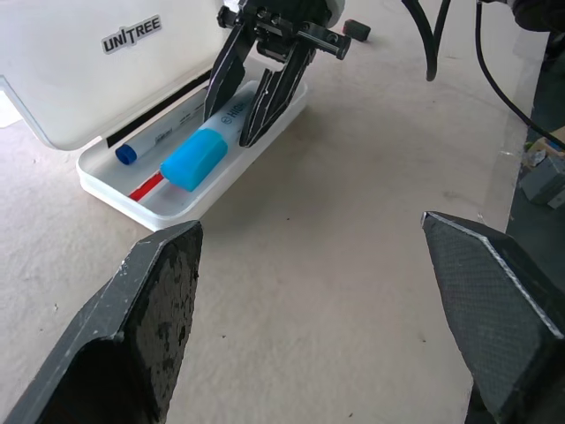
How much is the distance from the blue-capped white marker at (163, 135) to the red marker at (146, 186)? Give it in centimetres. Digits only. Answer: 5.0
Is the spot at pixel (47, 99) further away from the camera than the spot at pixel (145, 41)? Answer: no
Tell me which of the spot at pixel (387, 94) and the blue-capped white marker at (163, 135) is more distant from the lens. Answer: spot at pixel (387, 94)
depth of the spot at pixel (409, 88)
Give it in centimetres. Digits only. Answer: 35.3
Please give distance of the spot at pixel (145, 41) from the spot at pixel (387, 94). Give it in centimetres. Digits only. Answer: 22.2
